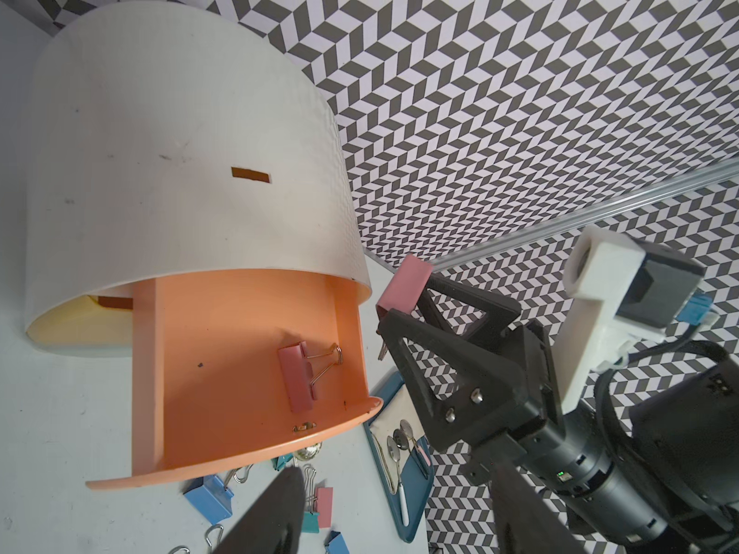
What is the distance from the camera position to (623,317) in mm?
140

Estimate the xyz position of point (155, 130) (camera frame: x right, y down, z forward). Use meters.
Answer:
(-0.121, -0.077, 0.186)

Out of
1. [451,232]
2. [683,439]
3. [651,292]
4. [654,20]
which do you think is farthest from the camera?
[451,232]

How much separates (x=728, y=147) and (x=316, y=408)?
3.144ft

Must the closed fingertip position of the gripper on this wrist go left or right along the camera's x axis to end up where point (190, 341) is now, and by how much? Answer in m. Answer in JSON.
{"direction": "left", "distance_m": 0.121}

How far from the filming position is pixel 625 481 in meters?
0.163

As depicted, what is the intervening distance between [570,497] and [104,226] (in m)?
0.302

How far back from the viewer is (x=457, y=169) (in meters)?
0.631

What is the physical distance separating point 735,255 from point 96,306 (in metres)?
1.044

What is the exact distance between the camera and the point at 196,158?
0.617 feet

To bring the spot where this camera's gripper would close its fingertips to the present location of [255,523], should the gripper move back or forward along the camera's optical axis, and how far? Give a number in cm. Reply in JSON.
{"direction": "back", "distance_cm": 2.5}

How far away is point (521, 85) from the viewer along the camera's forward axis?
479mm

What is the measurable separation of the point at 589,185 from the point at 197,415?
33.76 inches

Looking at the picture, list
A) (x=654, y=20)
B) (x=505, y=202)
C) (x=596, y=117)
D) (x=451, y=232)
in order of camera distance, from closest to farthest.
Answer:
(x=654, y=20)
(x=596, y=117)
(x=505, y=202)
(x=451, y=232)

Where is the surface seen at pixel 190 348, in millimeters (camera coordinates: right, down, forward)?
(-116, 45, 204)

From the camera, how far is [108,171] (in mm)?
180

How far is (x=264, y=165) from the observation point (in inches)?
8.25

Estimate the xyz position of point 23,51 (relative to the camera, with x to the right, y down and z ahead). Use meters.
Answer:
(-0.329, -0.200, 0.325)

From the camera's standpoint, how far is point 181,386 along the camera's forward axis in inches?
7.54

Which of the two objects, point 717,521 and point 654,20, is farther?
point 654,20

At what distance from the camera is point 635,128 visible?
0.574m

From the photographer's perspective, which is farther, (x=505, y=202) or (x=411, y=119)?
(x=505, y=202)

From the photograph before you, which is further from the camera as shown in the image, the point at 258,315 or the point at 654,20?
the point at 654,20

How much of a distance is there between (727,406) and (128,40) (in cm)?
37.5

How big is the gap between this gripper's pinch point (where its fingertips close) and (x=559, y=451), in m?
0.129

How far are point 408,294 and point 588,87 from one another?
0.527 m

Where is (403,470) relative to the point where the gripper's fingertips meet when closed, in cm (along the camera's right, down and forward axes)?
(7.8, 37.6, 61.8)
